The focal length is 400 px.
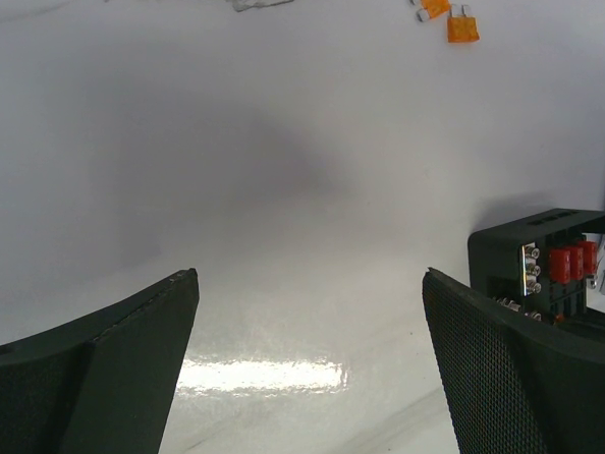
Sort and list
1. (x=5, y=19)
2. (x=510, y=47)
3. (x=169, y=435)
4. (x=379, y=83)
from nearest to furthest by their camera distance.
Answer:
(x=5, y=19) → (x=169, y=435) → (x=379, y=83) → (x=510, y=47)

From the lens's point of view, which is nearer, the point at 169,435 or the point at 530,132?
the point at 169,435

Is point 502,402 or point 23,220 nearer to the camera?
point 502,402

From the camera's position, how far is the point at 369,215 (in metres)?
0.203

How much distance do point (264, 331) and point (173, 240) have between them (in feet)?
0.196

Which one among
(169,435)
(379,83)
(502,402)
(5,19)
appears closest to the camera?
(502,402)

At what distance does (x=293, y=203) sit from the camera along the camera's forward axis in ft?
0.609

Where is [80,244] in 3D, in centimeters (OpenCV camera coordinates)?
(-8.5, 0.7, 15.3)

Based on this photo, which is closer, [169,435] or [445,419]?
[169,435]

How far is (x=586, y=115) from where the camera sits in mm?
262

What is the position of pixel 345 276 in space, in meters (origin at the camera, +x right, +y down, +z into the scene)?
(0.022, 0.025, 0.201)

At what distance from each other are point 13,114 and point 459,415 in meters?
0.176

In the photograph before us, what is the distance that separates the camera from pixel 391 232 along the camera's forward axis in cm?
20.9

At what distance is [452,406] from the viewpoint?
0.118 meters

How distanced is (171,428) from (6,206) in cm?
11.2

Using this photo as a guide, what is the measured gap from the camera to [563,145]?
0.842ft

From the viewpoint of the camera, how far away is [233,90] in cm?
16.9

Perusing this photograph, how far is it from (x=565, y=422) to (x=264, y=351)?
14.1cm

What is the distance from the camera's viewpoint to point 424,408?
0.768 feet

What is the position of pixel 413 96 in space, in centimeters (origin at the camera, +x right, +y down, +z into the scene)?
(5.7, -6.8, 20.5)

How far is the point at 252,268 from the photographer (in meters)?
0.181

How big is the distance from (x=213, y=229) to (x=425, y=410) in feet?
0.548

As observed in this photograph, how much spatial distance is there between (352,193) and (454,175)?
6.7 centimetres
